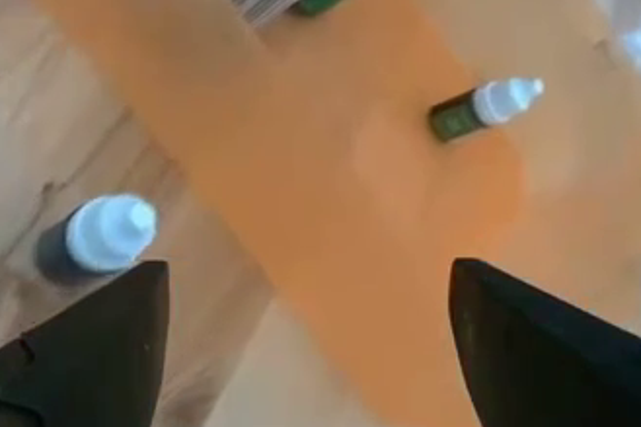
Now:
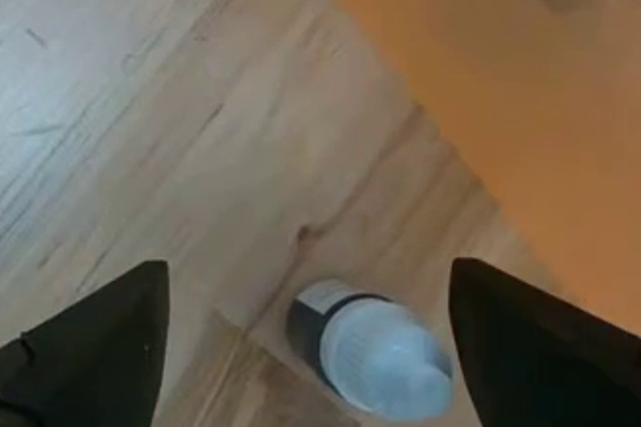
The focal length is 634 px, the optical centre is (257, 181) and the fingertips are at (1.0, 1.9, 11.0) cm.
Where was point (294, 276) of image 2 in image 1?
[40, 218]
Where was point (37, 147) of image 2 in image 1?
out of view
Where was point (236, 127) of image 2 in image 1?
out of view
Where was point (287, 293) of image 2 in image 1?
[35, 230]
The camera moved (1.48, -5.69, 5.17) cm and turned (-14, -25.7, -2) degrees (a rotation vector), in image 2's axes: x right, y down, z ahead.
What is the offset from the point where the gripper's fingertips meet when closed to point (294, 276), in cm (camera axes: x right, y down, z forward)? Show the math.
In image 1: (40, 218)
Lens distortion: small
Without the rotation = (40, 218) rotated by (14, 25.7, 2) degrees = (335, 59)
Parallax in y = 59 - 276 = -217 px
Pixels from centre = 59 - 181 = -122 px
Depth = (focal length * move down - pixels from centre * move ahead) / parallax = (634 * (-5.69) - (-122) * 5.17) / (-217) = (-3607.46 - (-630.74)) / (-217) = -2976.72 / (-217) = 13.7 cm
Right of the camera = (x - centre x) * depth / focal length = (294 - 257) * 13.7 / 634 = 0.8 cm
Down from the camera = (y - centre y) * depth / focal length = (276 - 181) * 13.7 / 634 = 2.1 cm
From the fingertips = (right, down, depth) - fingertips = (0.8, 2.1, 13.7) - (1.0, 1.9, 11.0) = (-0.2, 0.2, 2.7) cm
Would the fingertips close on that exact spot? no
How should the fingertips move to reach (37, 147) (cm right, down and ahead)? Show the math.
In image 1: out of view, so can't triangulate
Depth by eye ≈ 12.8 cm
Right of the camera = (x - centre x) * depth / focal length = (37 - 257) * 12.8 / 634 = -4.4 cm
Down from the camera = (y - centre y) * depth / focal length = (147 - 181) * 12.8 / 634 = -0.7 cm
From the fingertips = (right, down, depth) - fingertips = (-4.4, -0.7, 12.8) - (1.0, 1.9, 11.0) = (-5.4, -2.6, 1.8) cm
Would the fingertips close on that exact spot? no
